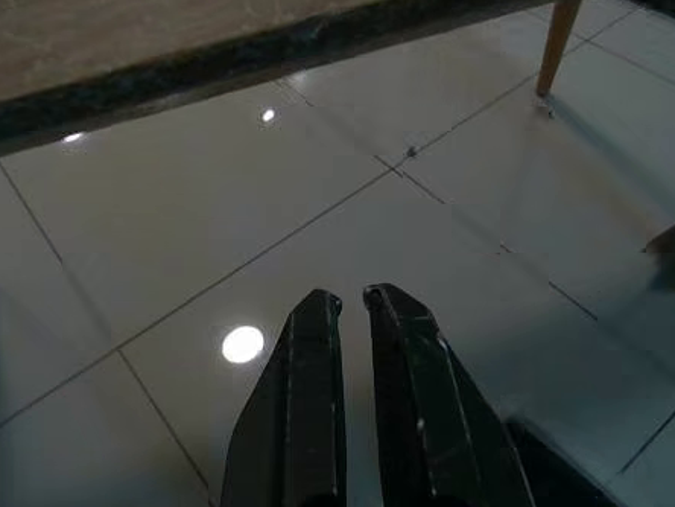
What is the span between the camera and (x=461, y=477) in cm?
6.8

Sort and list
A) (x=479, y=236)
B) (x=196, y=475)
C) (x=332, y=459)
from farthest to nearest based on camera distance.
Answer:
(x=479, y=236)
(x=196, y=475)
(x=332, y=459)

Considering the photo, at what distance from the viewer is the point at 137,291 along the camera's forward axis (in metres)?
0.94

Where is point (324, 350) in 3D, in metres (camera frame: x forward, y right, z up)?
(0.087, -0.002, -0.014)

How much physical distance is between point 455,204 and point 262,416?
3.247 feet

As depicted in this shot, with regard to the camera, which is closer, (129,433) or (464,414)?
(464,414)

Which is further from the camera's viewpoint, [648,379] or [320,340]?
[648,379]

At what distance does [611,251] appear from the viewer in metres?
0.97

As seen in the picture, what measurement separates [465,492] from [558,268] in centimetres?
94.5

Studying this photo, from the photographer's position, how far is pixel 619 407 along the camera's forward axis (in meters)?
0.83

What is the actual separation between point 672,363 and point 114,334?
78.9 centimetres

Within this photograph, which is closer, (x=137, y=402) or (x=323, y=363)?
(x=323, y=363)

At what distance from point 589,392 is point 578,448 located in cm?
8.1

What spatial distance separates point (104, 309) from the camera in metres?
0.93

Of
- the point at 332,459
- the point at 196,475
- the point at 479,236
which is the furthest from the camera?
the point at 479,236

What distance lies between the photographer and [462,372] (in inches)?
3.25

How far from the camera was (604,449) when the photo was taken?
31.44 inches

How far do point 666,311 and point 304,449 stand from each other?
3.178 ft

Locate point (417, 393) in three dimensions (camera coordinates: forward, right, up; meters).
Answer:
(0.077, 0.010, -0.017)

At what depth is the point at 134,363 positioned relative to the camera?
0.87 m

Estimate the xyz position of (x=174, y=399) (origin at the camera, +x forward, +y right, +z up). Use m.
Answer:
(0.838, -0.224, -0.199)

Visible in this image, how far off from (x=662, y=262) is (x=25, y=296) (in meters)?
0.99

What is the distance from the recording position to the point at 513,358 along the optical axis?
86.9 cm
